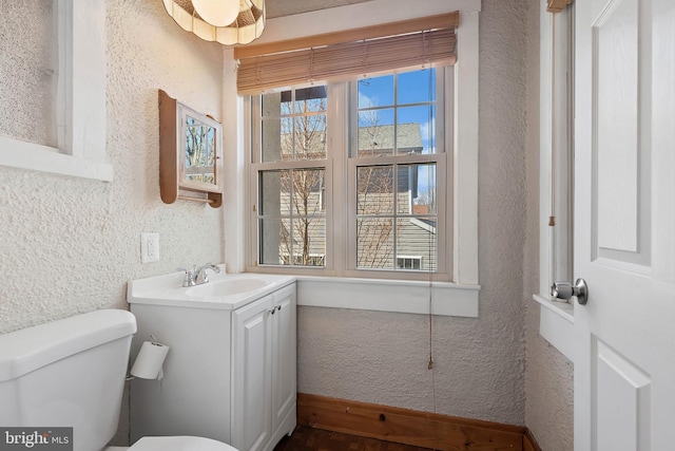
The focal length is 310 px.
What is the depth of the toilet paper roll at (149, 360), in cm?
112.1
